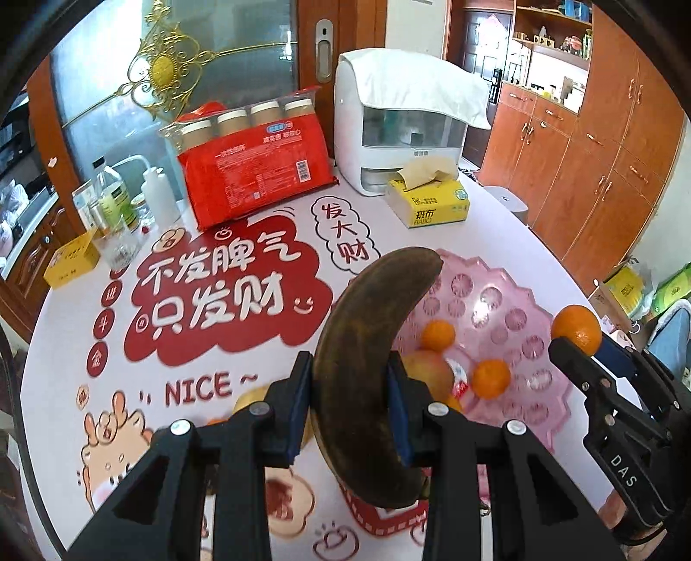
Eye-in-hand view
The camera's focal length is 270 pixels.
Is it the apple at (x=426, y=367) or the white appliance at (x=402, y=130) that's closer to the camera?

The apple

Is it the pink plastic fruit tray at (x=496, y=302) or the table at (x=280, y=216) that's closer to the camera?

The pink plastic fruit tray

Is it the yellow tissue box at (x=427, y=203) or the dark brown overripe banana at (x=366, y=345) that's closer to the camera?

The dark brown overripe banana

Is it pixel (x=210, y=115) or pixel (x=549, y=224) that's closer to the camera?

Pixel (x=210, y=115)

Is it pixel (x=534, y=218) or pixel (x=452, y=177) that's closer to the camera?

Pixel (x=452, y=177)

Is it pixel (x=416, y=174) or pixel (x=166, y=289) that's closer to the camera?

Pixel (x=166, y=289)

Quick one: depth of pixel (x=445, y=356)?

294 mm

